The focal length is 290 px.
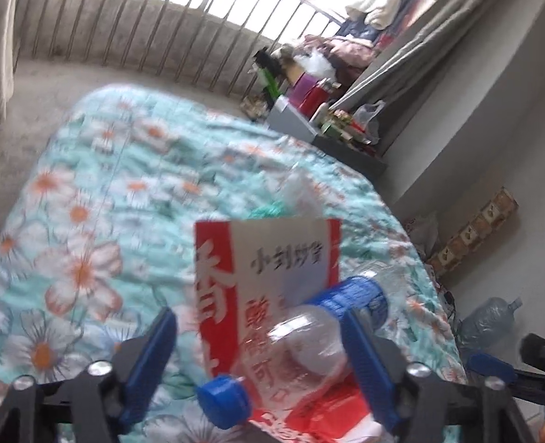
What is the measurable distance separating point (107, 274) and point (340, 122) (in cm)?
121.4

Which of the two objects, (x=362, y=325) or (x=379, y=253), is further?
(x=379, y=253)

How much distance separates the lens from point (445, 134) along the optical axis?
1.207m

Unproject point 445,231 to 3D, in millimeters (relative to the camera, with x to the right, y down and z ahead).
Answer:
(1166, 45, 1653)

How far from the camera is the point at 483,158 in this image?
137.4 centimetres

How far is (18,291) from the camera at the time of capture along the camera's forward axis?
129mm

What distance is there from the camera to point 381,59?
123.3cm

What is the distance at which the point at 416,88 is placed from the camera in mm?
1302

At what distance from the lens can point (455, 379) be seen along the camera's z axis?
0.303 m

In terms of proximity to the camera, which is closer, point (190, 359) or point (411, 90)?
point (190, 359)

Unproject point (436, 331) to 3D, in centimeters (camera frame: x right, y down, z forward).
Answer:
(25.1, 15.9, 35.2)

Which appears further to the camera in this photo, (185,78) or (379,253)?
(185,78)

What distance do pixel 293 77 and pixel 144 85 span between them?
38.29 inches

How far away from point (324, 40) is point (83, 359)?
1889 mm

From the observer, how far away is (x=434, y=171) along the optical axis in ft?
4.368

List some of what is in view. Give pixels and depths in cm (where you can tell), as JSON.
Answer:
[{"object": "floral bedspread", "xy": [93, 218], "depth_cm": 20.6}, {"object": "clear plastic bottle", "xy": [311, 339]}, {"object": "large water jug", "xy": [486, 315]}]

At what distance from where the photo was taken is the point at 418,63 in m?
1.184

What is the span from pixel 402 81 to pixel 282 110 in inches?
27.66
